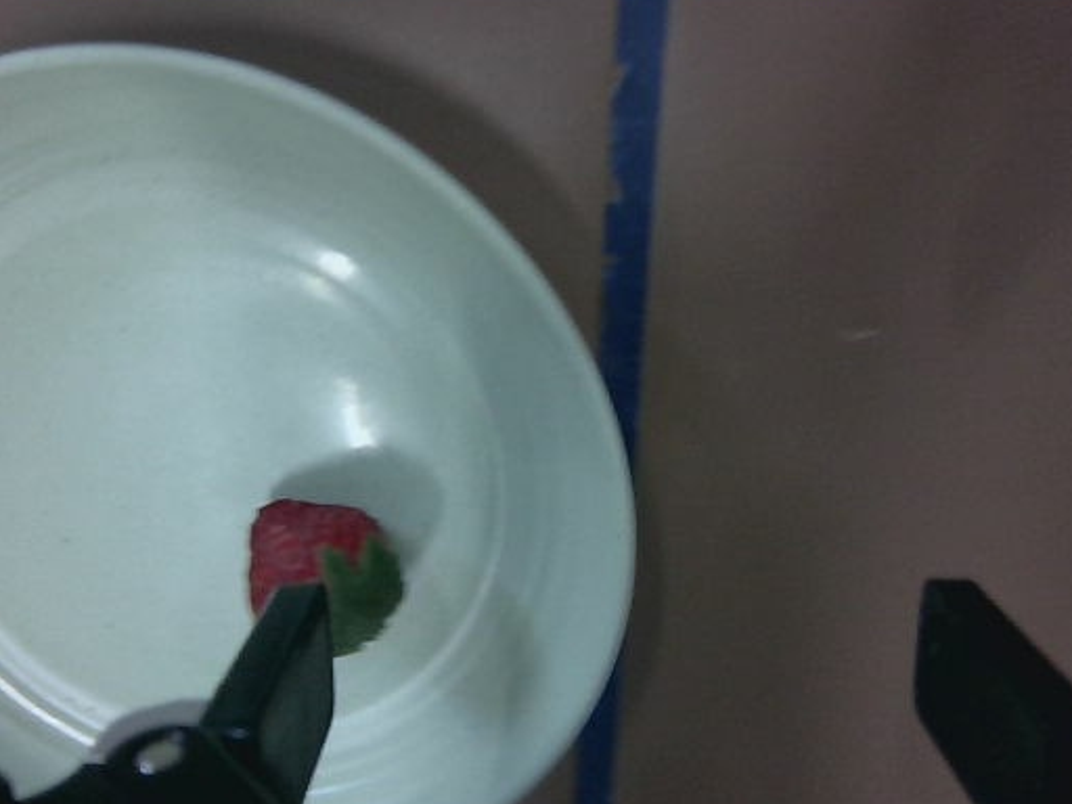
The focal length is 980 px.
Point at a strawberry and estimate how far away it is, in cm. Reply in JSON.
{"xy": [304, 543], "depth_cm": 19.9}
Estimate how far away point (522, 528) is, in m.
0.216
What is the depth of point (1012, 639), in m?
0.124
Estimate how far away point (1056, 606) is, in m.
0.223
